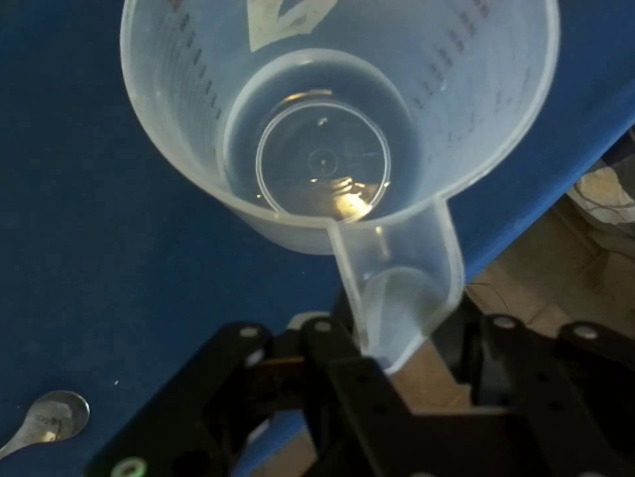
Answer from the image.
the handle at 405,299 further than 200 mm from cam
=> no
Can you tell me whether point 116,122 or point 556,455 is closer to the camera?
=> point 556,455
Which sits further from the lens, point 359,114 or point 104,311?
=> point 104,311
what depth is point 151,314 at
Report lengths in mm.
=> about 322 mm
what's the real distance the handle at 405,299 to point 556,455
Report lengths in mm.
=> about 69 mm
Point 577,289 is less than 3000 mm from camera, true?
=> yes
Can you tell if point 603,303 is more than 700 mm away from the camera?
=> yes
